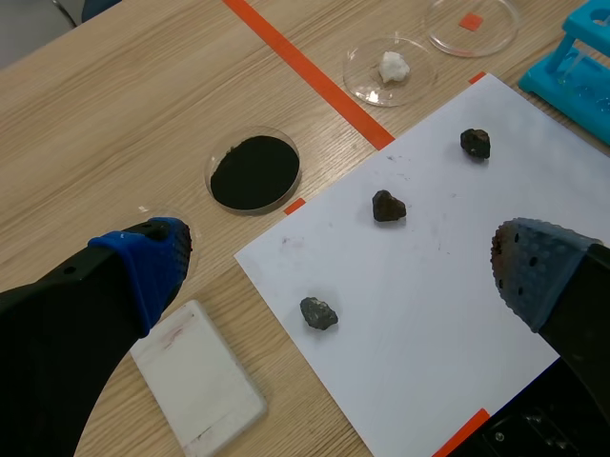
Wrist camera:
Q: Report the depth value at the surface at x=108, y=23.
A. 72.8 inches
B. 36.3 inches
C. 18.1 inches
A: C
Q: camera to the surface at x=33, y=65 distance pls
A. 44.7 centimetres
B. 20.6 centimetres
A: A
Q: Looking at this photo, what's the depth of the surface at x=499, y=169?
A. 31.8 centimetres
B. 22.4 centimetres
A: A
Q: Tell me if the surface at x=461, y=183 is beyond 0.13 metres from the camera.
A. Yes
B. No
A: A
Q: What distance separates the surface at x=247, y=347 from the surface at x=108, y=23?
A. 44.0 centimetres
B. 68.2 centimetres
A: A
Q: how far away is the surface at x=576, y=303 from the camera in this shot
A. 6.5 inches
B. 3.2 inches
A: B
